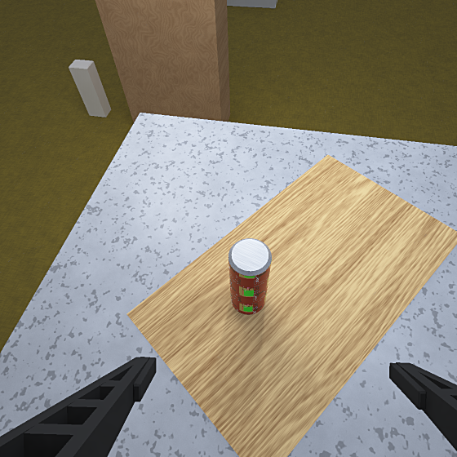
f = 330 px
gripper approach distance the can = 279 millimeters.
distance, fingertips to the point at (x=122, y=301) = 448 millimeters.
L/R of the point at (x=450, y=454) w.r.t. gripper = Right.
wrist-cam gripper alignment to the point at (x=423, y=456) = 207 millimeters to the right / 233 millimeters down.
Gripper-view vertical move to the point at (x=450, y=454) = Down.
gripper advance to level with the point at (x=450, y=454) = 281 millimeters.
